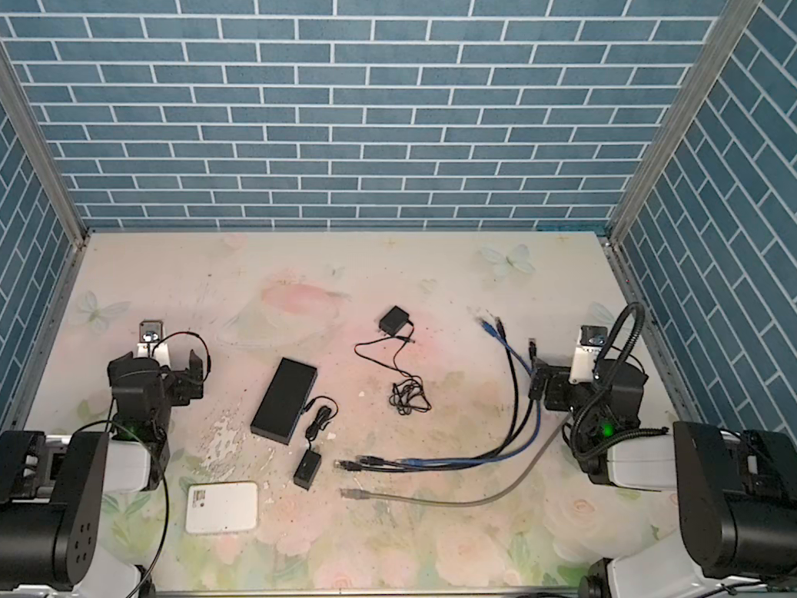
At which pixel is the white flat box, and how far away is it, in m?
(210, 506), 0.844 m
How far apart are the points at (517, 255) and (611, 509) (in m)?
0.536
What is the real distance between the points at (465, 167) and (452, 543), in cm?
70.1
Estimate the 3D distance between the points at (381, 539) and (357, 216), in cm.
67.5
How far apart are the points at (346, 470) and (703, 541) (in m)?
0.518
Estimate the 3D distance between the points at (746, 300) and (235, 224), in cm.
96.6
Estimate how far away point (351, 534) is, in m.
0.840
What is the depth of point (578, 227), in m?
1.283
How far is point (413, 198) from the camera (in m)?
1.211
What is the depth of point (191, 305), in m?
1.116
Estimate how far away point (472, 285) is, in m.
1.164
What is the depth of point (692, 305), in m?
1.025
